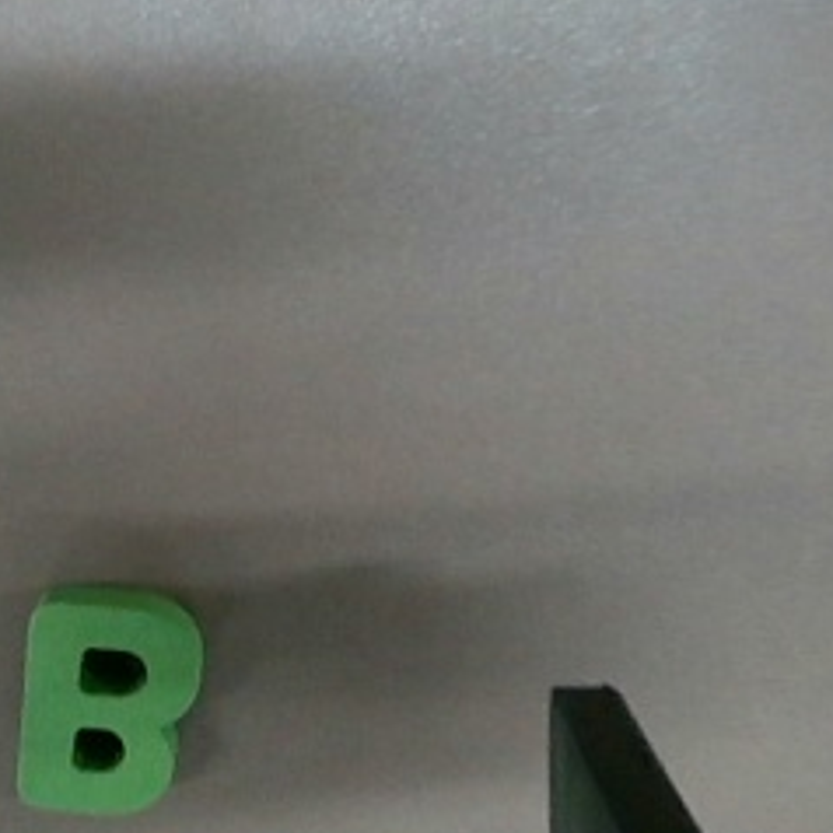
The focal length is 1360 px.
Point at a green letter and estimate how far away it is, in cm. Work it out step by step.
Position in the image: (113, 652)
Edges: (102, 815), (121, 588)
Apparent size = sqrt((121 - 102)^2 + (815 - 588)^2) = 228 px
Real size: about 3.3 cm
Distance = focal length * real size / apparent size = 1360 * 3.3 / 228 = 19.7 cm
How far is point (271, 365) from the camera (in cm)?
19.5
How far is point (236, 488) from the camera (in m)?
0.20
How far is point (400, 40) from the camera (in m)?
0.19
